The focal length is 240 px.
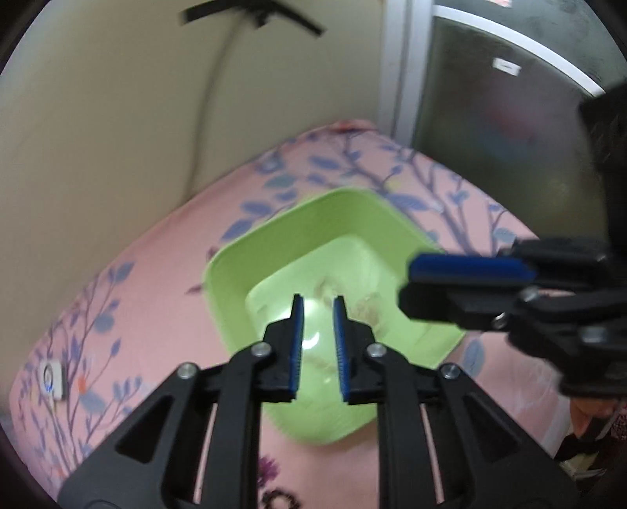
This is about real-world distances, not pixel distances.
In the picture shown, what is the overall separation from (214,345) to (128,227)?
199mm

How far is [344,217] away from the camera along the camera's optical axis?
235 mm

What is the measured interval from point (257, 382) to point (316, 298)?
15.2cm

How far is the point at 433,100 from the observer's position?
347 millimetres

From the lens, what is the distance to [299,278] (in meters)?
0.229

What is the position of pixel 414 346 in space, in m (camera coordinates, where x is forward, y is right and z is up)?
(0.185, 0.085, -0.086)

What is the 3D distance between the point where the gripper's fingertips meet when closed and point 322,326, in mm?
79

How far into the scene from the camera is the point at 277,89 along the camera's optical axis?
0.270 metres

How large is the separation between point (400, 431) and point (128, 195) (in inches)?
12.80

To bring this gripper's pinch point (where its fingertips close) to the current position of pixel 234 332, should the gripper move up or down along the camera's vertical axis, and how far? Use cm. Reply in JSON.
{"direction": "down", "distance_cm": 3.0}

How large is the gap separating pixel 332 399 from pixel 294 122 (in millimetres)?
354

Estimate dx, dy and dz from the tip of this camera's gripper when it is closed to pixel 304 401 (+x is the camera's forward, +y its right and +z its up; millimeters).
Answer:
(38, -9, -91)

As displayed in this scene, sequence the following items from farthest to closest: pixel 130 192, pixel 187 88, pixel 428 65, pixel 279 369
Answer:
pixel 428 65 → pixel 130 192 → pixel 187 88 → pixel 279 369

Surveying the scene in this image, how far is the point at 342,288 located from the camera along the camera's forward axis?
0.221m

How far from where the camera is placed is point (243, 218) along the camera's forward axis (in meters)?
0.286

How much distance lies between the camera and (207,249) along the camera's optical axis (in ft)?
0.864

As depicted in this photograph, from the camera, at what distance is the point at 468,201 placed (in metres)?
0.281

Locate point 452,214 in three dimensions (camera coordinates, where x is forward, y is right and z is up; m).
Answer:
(0.269, 0.173, 0.042)

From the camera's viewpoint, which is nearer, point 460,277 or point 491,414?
point 491,414

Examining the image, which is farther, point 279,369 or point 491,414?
point 279,369

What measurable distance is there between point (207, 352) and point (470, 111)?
1.682 feet

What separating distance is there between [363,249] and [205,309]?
0.172 meters

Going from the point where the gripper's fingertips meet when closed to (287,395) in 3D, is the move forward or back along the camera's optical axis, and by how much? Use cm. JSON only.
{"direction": "back", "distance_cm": 6.6}

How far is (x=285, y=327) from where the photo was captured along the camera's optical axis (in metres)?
0.092

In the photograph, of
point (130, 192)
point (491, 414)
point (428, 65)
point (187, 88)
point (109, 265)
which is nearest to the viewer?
point (491, 414)

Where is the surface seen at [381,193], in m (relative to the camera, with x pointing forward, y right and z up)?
(0.296, 0.083, 0.070)

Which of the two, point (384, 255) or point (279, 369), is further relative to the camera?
point (384, 255)
